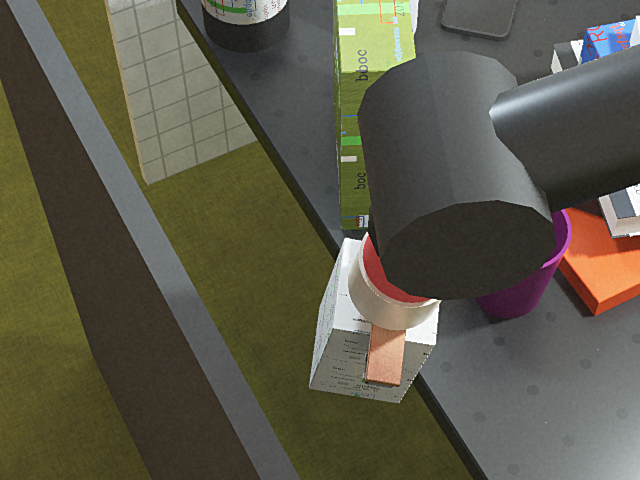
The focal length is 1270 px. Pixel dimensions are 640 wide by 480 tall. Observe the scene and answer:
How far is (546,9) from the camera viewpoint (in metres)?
1.291

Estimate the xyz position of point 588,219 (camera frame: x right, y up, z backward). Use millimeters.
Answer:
(236, 18, -1114)

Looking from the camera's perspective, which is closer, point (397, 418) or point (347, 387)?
point (347, 387)

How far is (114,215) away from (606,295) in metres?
0.439

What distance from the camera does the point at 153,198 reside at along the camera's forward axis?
1930mm

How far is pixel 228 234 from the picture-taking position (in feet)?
6.200

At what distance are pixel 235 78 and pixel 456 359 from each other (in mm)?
373

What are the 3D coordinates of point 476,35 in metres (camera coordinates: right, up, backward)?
(0.157, 0.205, -1.269)

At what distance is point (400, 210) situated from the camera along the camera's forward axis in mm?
637

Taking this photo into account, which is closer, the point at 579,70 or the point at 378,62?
the point at 579,70

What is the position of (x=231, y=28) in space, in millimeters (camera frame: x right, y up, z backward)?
(-87, 207, -1238)

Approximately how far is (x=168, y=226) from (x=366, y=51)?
968mm

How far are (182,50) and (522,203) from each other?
3.908ft

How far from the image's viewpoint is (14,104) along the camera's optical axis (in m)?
1.263

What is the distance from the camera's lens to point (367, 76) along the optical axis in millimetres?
971

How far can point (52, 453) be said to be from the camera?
5.552 feet

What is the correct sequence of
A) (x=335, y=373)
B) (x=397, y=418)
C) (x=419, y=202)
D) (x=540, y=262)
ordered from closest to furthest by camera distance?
(x=419, y=202), (x=540, y=262), (x=335, y=373), (x=397, y=418)

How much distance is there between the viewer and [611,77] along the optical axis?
2.110 feet

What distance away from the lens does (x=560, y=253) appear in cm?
100.9

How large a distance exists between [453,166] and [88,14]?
5.335 feet

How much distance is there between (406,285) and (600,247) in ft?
1.531

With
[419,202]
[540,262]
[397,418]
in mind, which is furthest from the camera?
[397,418]

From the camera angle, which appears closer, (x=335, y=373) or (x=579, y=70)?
(x=579, y=70)
